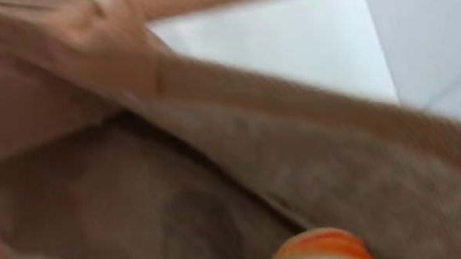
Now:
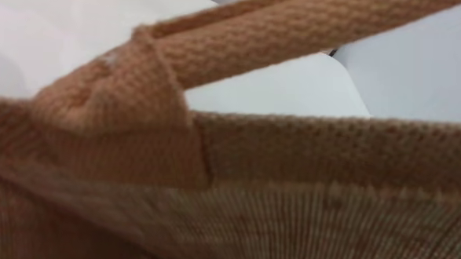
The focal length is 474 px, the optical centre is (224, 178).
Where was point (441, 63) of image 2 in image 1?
out of view
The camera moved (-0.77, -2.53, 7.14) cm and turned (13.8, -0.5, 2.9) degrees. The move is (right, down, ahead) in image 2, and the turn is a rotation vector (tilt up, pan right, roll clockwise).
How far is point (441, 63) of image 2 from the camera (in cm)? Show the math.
Same point in image 1: out of view, so can't triangulate
Estimated depth ≈ 57.1 cm
